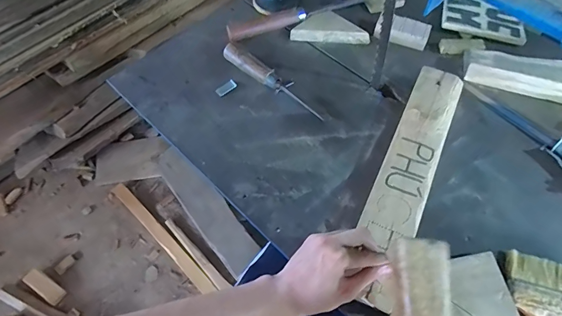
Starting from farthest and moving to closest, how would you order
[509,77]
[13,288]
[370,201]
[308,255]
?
[13,288] > [509,77] > [370,201] > [308,255]

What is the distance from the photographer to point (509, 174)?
559 mm

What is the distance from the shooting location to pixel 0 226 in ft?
4.16

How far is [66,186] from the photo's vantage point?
1.34 metres

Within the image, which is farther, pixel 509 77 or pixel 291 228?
pixel 509 77

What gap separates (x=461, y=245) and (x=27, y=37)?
139.7 cm

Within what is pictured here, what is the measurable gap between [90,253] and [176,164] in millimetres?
407

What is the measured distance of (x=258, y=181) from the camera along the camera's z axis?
555 mm

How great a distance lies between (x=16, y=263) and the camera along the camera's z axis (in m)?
1.22

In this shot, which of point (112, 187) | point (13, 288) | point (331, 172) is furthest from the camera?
point (112, 187)

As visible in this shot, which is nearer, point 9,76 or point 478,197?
point 478,197

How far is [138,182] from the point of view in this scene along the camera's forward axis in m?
1.36

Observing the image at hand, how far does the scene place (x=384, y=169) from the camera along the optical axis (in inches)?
20.77

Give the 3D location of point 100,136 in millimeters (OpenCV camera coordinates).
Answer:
(-650, -78, 1331)

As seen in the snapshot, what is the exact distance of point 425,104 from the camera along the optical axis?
578 mm

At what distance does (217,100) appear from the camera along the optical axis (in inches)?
24.83

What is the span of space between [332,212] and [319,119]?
0.16m

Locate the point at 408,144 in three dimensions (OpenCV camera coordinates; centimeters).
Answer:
(18.8, -2.0, 54.5)

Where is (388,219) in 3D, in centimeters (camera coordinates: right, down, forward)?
(14.1, 8.0, 48.5)

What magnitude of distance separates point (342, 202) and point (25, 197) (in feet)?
4.14

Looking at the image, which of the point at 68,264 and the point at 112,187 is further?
the point at 112,187

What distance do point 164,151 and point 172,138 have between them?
2.734ft

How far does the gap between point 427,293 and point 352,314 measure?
0.437 feet
